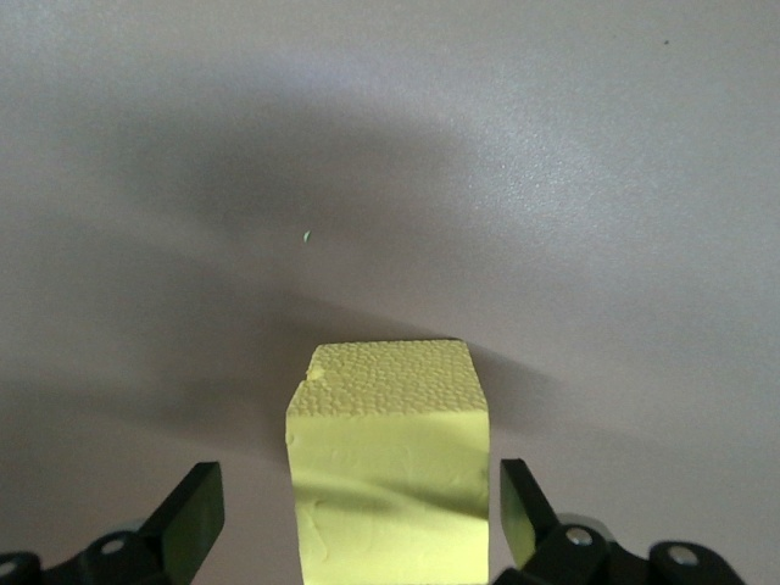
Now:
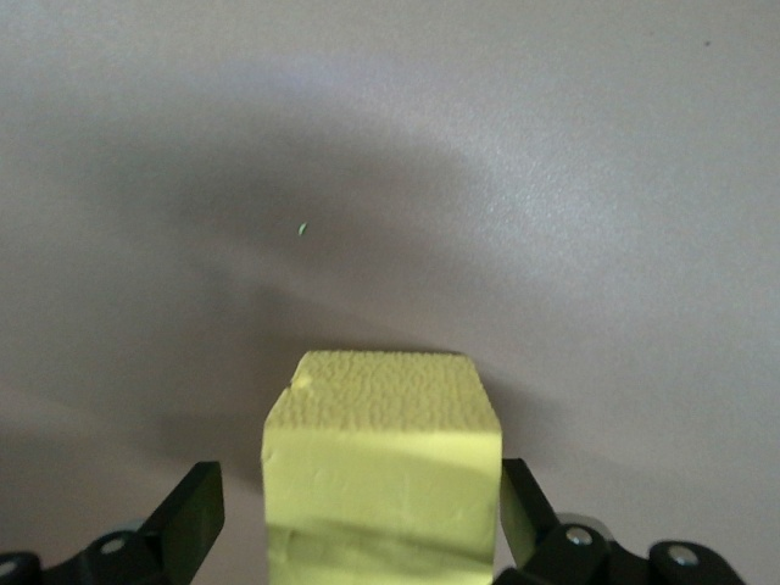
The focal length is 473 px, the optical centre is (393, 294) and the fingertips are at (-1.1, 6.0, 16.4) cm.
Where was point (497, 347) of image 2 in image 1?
[489, 331]
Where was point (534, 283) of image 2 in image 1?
[519, 271]
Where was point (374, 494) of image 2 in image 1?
[383, 467]
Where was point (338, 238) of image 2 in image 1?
[339, 235]
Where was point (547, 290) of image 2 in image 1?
[532, 277]
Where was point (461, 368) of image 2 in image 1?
[456, 353]
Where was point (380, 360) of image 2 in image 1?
[384, 349]
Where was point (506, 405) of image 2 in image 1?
[500, 381]
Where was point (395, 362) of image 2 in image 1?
[397, 350]
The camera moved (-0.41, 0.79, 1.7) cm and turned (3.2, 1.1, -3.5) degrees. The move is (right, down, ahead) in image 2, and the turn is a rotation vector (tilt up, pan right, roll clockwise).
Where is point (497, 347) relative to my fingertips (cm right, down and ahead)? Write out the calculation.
Same point in image 1: (489, 331)
Lens distortion: small
With the camera's turn undone = (489, 331) rotated by (-3.2, -1.1, 3.5) degrees = (477, 363)
Parallax in x = 477 - 497 = -20 px
Pixels from centre = 477 - 393 = 84 px
Depth = (focal length * move right - pixels from centre * move ahead) / parallax = (473 * (-0.41) - 84 * 1.7) / (-20) = (-193.93 - 142.8) / (-20) = -336.73 / (-20) = 16.8 cm
Right of the camera = (x - centre x) * depth / focal length = (497 - 393) * 16.8 / 473 = 3.7 cm
Down from the camera = (y - centre y) * depth / focal length = (347 - 294) * 16.8 / 473 = 1.9 cm
From the fingertips = (right, down, depth) - fingertips = (3.7, 1.9, 16.8) - (-1.1, 6.0, 16.4) = (4.8, -4.1, 0.4) cm
Between the fingers? no
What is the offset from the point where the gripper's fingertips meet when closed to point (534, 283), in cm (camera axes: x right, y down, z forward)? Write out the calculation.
Same point in image 1: (519, 271)
Lens distortion: small
With the camera's turn undone = (519, 271) rotated by (-3.2, -1.1, 3.5) degrees = (510, 305)
Parallax in x = 510 - 534 = -24 px
Pixels from centre = 510 - 393 = 117 px
Depth = (focal length * move right - pixels from centre * move ahead) / parallax = (473 * (-0.41) - 117 * 1.7) / (-24) = (-193.93 - 198.9) / (-24) = -392.83 / (-24) = 16.4 cm
Right of the camera = (x - centre x) * depth / focal length = (534 - 393) * 16.4 / 473 = 4.9 cm
Down from the camera = (y - centre y) * depth / focal length = (283 - 294) * 16.4 / 473 = -0.4 cm
From the fingertips = (right, down, depth) - fingertips = (4.9, -0.4, 16.4) - (-1.1, 6.0, 16.4) = (6.0, -6.4, 0.0) cm
Between the fingers? no
